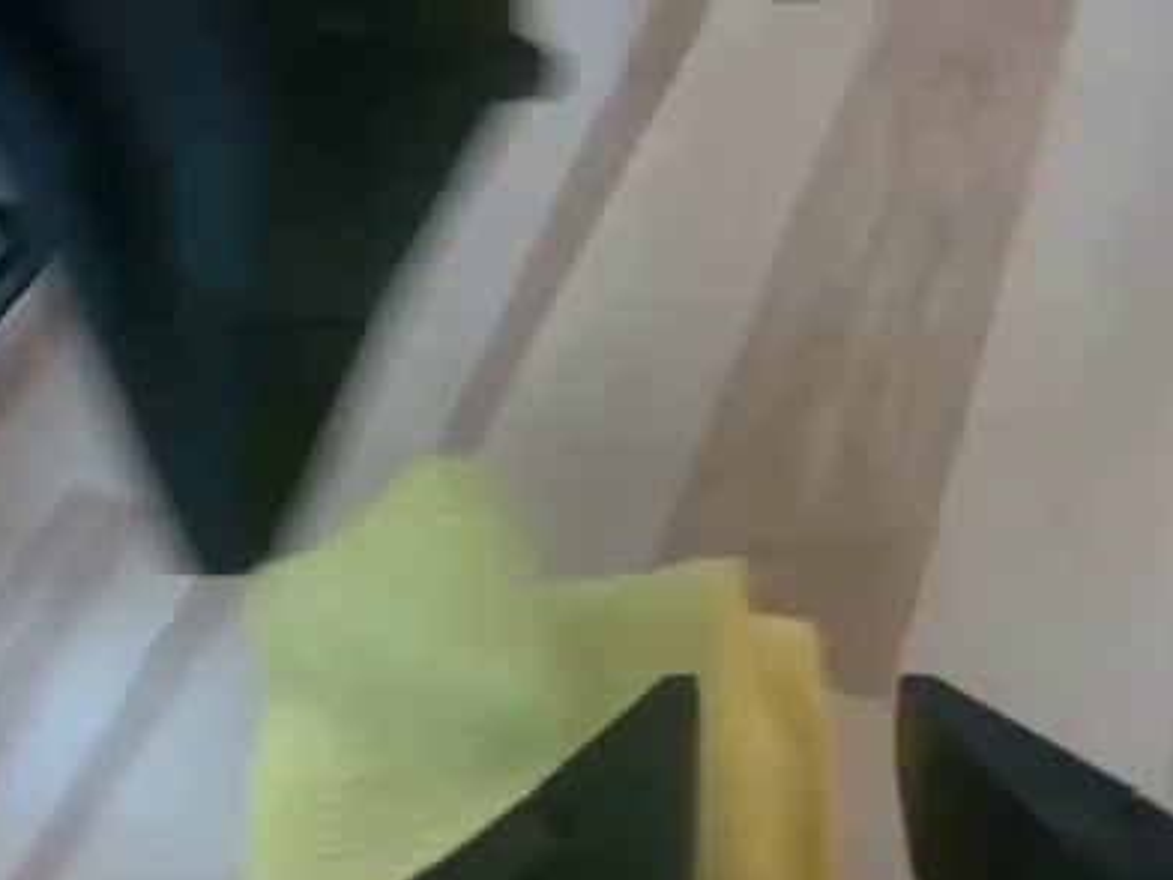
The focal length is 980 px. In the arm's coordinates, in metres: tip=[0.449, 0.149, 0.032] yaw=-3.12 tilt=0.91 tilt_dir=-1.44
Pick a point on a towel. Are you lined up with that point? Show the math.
Towel: at (776, 872)
Spot straight below the gripper: (812, 811)
Gap right in the image ≈ -0.005 m
Gap up in the image ≈ -0.009 m
Image right, in the arm's axes = (cos(yaw), sin(yaw)) = (cos(-3.12), sin(-3.12)) = (-1.000, -0.022)
Image up, in the arm's axes = (-sin(yaw), cos(yaw)) = (0.022, -1.000)
Move = gap right · image right + gap up · image up = -0.005 · (-1.000, -0.022) + (-0.009) · (0.022, -1.000) = (0.005, 0.009) m
Target = tip + move = (0.449, 0.149) + (0.005, 0.009) = (0.454, 0.158) m
Length of the move = √(0.005² + 0.009²) = 0.010 m
Lined up (within 0.02 m)? 0.010 < 0.02, so yes
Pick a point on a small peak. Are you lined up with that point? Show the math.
Small peak: at (447, 525)
Spot straight below the gripper: (812, 811)
Gap right in the image ≈ -0.064 m
Gap up in the image ≈ 0.054 m
Image right, in the arm's axes = (cos(yaw), sin(yaw)) = (cos(-3.12), sin(-3.12)) = (-1.000, -0.022)
Image up, in the arm's axes = (-sin(yaw), cos(yaw)) = (0.022, -1.000)
Move = gap right · image right + gap up · image up = -0.064 · (-1.000, -0.022) + 0.054 · (0.022, -1.000) = (0.065, -0.053) m
Target = tip + move = (0.449, 0.149) + (0.065, -0.053) = (0.514, 0.096) m
Length of the move = √(0.065² + (-0.053)²) = 0.084 m
Lined up (within 0.02 m)? 0.084 ≥ 0.02, so no
